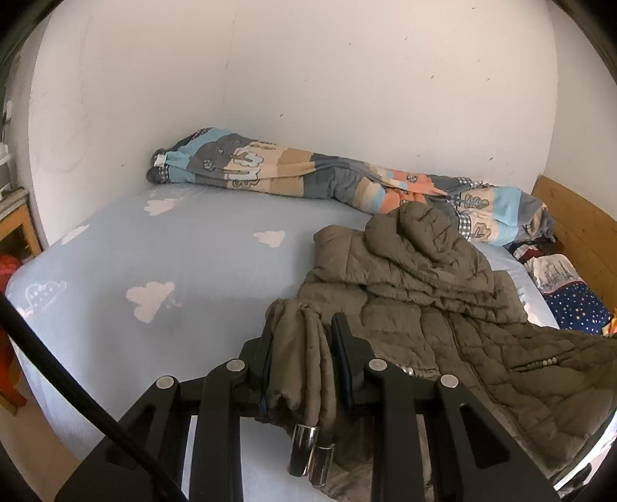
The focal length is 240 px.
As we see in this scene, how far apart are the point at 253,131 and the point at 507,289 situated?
1313 millimetres

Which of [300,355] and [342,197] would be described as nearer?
[300,355]

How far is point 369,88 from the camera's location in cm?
93.1

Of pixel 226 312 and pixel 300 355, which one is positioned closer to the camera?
pixel 300 355

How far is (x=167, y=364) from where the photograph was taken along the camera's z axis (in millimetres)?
247

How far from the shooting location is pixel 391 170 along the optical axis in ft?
2.85

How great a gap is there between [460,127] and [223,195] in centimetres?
119.0

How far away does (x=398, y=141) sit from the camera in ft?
3.43

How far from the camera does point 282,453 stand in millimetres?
188

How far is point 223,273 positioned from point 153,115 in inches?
30.89

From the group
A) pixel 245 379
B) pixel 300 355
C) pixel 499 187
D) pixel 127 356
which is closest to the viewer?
pixel 245 379

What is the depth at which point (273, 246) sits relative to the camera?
51.8 centimetres

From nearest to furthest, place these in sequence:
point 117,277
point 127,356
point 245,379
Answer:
point 245,379 < point 127,356 < point 117,277

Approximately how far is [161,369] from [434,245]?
48.0 cm

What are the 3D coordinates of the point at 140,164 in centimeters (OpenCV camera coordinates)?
(-64.3, -36.4, 69.9)

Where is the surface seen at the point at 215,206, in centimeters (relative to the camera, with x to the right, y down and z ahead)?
(-26.9, -15.3, 65.5)

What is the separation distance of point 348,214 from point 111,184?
2.738ft

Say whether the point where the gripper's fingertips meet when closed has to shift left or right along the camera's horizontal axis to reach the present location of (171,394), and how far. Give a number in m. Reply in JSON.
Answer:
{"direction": "left", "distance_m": 0.045}

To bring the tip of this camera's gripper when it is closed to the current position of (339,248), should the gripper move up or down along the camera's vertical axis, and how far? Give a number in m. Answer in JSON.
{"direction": "up", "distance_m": 0.054}

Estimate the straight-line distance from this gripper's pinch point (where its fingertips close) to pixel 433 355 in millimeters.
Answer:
247

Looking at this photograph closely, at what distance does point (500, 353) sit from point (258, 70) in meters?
1.48

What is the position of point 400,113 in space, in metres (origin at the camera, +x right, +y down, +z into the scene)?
(0.468, -0.725, 0.966)

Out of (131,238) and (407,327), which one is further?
(131,238)

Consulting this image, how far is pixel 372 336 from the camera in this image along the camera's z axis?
29.9cm

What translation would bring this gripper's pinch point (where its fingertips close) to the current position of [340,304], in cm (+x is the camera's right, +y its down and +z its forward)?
(4.9, 3.2, 21.4)

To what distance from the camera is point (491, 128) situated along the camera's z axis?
33.49 inches

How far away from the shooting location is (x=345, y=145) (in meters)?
1.12
